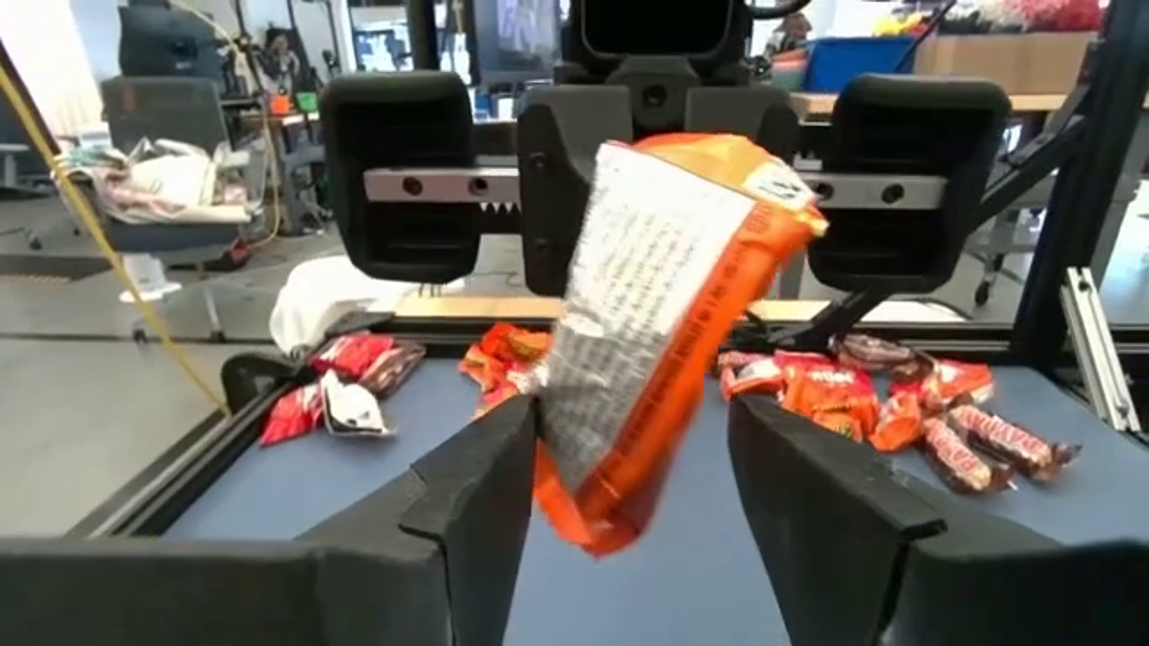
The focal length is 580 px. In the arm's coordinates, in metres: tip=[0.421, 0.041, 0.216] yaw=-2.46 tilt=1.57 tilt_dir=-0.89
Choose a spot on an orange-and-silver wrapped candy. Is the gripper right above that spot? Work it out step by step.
Orange-and-silver wrapped candy: at (665, 323)
Going straight down, the gripper lands at: (632, 429)
Offset right in the picture ≈ 0.004 m
Offset up in the picture ≈ -0.009 m (measured parallel to the ground, though from here the point appears above the landing spot)
Picture right, in the arm's axes = (cos(yaw), sin(yaw)) = (cos(-2.46), sin(-2.46)) = (-0.777, -0.630)
Picture up, in the arm's axes = (-sin(yaw), cos(yaw)) = (0.630, -0.777)
Move = offset right × picture right + offset up × picture up = 0.004 × (-0.777, -0.630) + (-0.009) × (0.630, -0.777) = (-0.009, 0.004) m
New position = tip + move = (0.421, 0.041) + (-0.009, 0.004) = (0.412, 0.045) m
Length of the move = √((-0.009)² + 0.004²) = 0.010 m
Lined up (within 0.02 m)? 0.010 < 0.02, so yes
